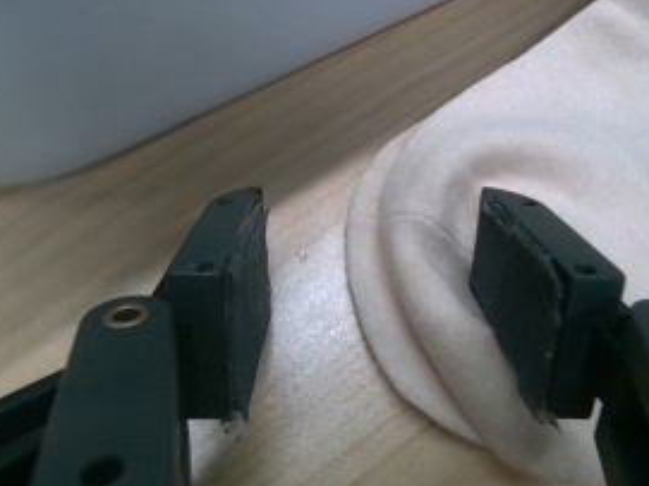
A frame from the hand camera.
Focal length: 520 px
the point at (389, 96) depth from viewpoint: 14 cm
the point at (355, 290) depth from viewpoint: 11 cm
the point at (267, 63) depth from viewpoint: 13 cm
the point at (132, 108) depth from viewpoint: 11 cm
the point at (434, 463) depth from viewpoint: 10 cm
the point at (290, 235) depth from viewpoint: 12 cm
